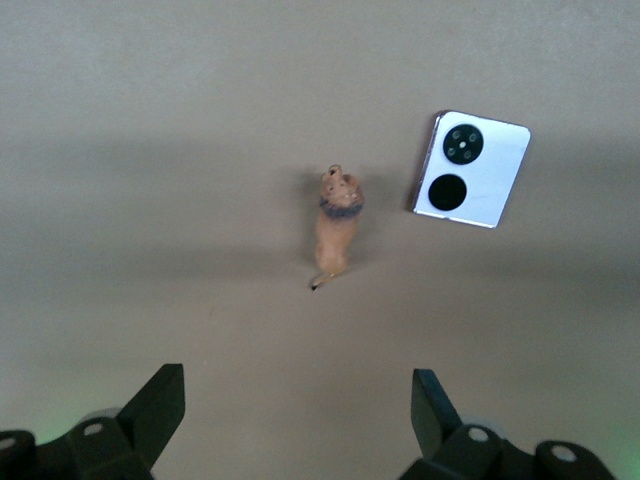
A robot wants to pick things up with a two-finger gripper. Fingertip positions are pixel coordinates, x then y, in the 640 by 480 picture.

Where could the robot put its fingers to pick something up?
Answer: [[413, 158], [517, 180]]

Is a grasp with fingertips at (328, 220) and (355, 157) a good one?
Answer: No

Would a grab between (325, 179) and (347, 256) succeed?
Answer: No

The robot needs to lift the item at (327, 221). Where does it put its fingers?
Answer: [[303, 215], [370, 226]]

